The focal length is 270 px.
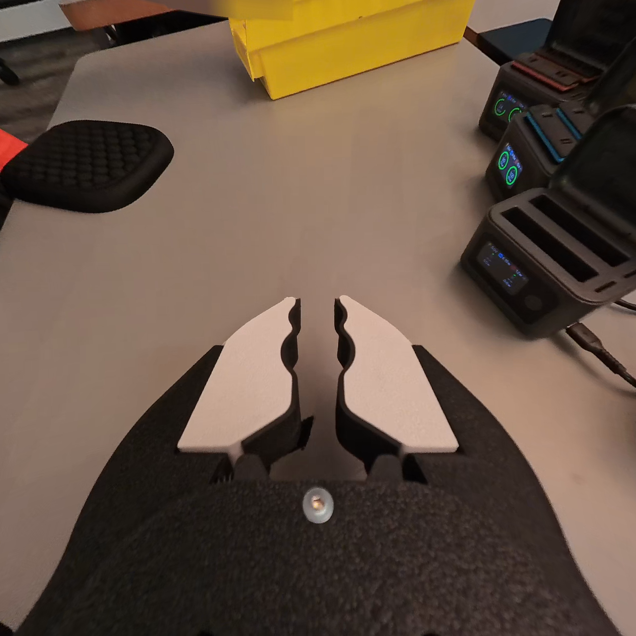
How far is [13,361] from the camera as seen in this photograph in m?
0.202

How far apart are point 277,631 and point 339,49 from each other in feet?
1.489

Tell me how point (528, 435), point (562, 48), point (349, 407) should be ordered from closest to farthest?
point (349, 407)
point (528, 435)
point (562, 48)

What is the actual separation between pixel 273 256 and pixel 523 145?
0.644 ft

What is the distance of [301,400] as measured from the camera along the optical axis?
0.168 meters

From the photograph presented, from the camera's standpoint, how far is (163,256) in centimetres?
23.6

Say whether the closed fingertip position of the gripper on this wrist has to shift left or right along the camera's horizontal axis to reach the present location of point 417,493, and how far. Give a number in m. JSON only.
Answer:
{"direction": "right", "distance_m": 0.019}

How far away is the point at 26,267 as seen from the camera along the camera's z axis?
0.808 ft

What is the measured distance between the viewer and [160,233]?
0.249m

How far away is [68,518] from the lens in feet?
0.495

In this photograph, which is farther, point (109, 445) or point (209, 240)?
point (209, 240)

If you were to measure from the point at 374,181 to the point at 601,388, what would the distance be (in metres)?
0.224

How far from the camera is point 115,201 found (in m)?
0.264

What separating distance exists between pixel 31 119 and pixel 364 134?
292.7cm

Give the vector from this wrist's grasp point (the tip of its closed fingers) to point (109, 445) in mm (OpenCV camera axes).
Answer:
(-131, 88, 23)

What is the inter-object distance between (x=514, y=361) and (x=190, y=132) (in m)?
0.406

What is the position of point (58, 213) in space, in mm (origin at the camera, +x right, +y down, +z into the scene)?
(-270, -108, 277)

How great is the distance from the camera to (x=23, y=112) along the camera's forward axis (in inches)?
77.78

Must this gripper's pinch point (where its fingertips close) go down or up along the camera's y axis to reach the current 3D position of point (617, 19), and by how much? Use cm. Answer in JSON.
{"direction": "up", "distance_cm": 19.9}

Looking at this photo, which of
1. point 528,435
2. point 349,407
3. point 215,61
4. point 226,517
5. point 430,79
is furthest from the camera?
point 215,61

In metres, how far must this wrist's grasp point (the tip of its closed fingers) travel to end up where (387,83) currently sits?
0.345

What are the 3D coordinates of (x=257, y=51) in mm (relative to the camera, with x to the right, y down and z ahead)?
(-66, -289, 289)

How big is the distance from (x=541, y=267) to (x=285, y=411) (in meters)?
0.151

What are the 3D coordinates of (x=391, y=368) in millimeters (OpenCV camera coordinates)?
(23, 16, 85)

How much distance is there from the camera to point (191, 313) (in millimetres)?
205

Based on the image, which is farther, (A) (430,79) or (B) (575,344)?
(A) (430,79)

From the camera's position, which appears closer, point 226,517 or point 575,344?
point 226,517
